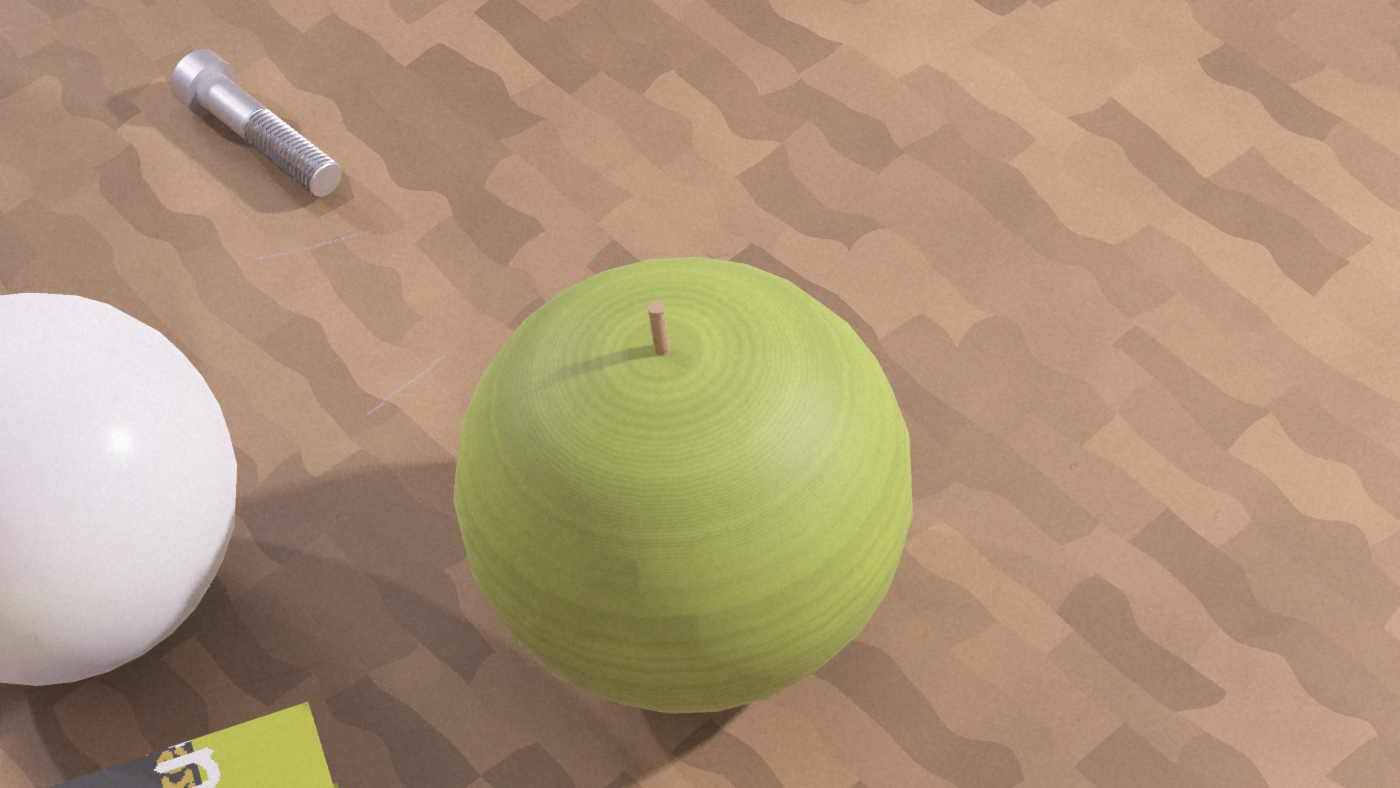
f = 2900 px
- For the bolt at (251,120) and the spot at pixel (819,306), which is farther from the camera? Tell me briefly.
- The bolt at (251,120) is deeper.
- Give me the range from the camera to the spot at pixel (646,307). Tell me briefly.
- Estimated at 46.1 cm.
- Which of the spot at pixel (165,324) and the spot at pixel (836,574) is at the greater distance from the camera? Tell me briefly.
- The spot at pixel (165,324) is the farther one.
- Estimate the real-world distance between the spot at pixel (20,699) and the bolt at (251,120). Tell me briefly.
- About 13.3 cm.
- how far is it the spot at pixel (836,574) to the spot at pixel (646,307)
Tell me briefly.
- 5.2 cm
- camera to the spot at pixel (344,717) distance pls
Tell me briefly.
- That's 50.0 cm.
